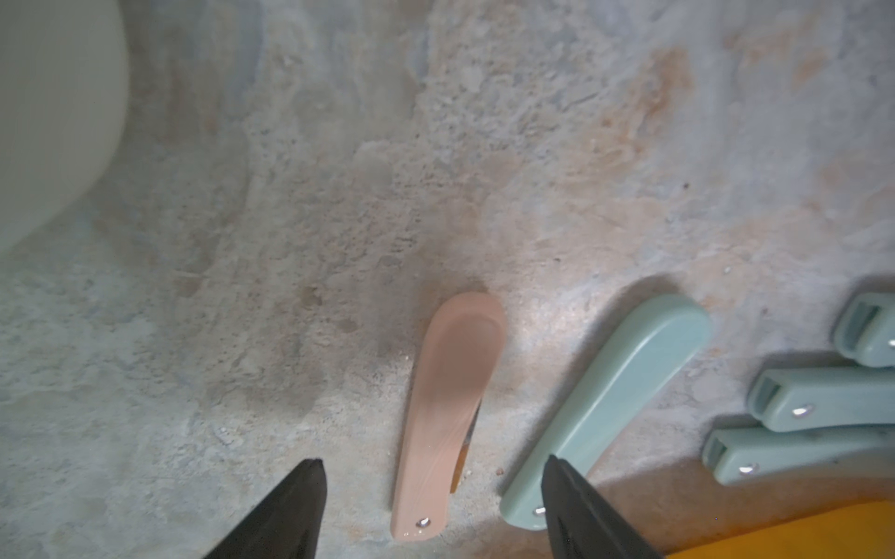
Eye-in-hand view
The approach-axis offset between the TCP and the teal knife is 1.3 centimetres.
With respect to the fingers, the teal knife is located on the right.
